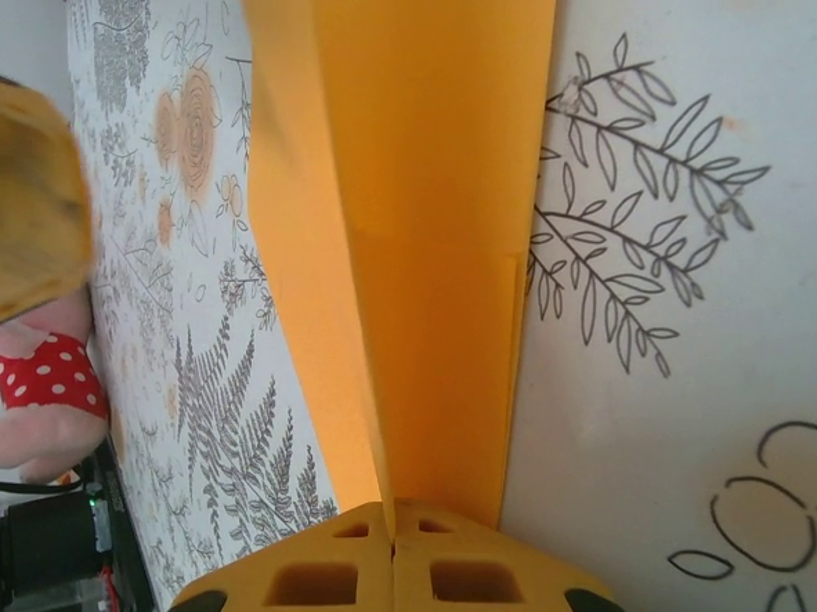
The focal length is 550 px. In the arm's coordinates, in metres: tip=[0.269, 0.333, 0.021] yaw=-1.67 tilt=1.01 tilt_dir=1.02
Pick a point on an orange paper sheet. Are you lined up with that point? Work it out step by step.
Orange paper sheet: pixel (397, 109)
Where the gripper would land, going straight down: (434, 516)
Offset right in the picture ≈ 0.008 m, ignoring height (the point only appears left of the landing spot because of the viewpoint)
Offset up in the picture ≈ 0.067 m
Picture right, in the arm's axes = (cos(yaw), sin(yaw)) = (cos(-1.67), sin(-1.67)) = (-0.099, -0.995)
Picture up, in the arm's axes = (-sin(yaw), cos(yaw)) = (0.995, -0.099)
Move = offset right × picture right + offset up × picture up = 0.008 × (-0.099, -0.995) + 0.067 × (0.995, -0.099) = (0.066, -0.015) m
New position = tip + move = (0.269, 0.333) + (0.066, -0.015) = (0.335, 0.318) m
Distance to move = √(0.066² + (-0.015)²) = 0.068 m
Lined up (within 0.02 m)? 0.068 ≥ 0.02, so no
